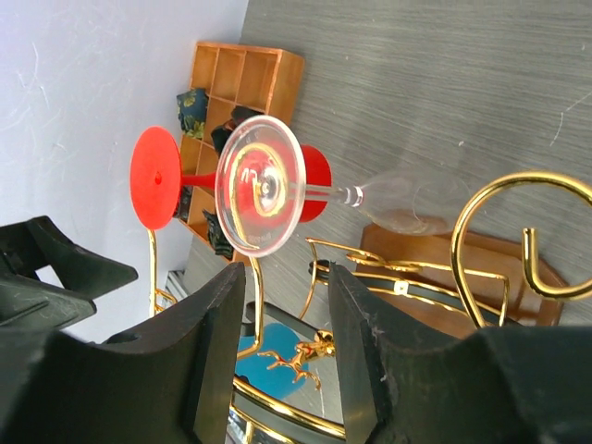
From where the picture was taken, pixel 536,313 is about thirty-two centimetres away.
From where the picture was taken, pixel 411,326 is about eight centimetres away.
From where the picture was taken, pixel 144,285 is about eighty-seven centimetres away.
From where the picture was taken, pixel 190,321 is about nine centimetres away.
From where the picture was taken, pixel 299,190 is about seventeen centimetres away.
